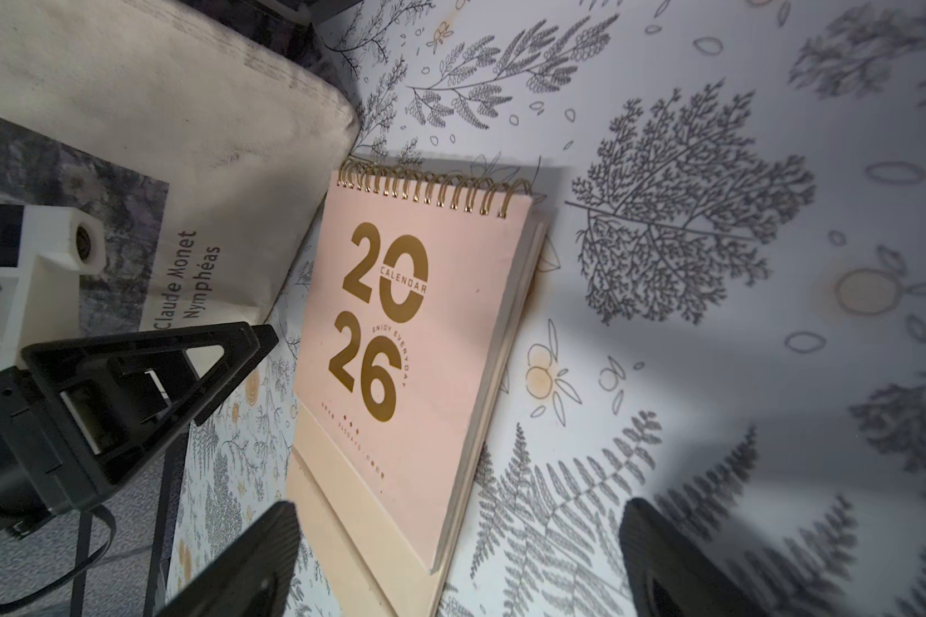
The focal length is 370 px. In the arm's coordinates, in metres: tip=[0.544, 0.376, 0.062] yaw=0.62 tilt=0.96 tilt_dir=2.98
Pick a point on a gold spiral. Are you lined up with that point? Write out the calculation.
Gold spiral: pixel (384, 181)
Where the gripper would land if lowered vertically: (547, 486)
Error right in the image ≈ -0.075 m
Error up in the image ≈ 0.121 m
Image right, in the arm's axes = (cos(yaw), sin(yaw)) = (cos(0.62), sin(0.62)) = (0.814, 0.581)
Image up, in the arm's axes = (-sin(yaw), cos(yaw)) = (-0.581, 0.814)
Move = error right · image right + error up · image up = -0.075 · (0.814, 0.581) + 0.121 · (-0.581, 0.814) = (-0.131, 0.055) m
Target = tip + move = (0.544, 0.376) + (-0.131, 0.055) = (0.413, 0.431) m
Distance to move = √((-0.131)² + 0.055²) = 0.142 m
Lined up (within 0.02 m)? 0.142 ≥ 0.02, so no
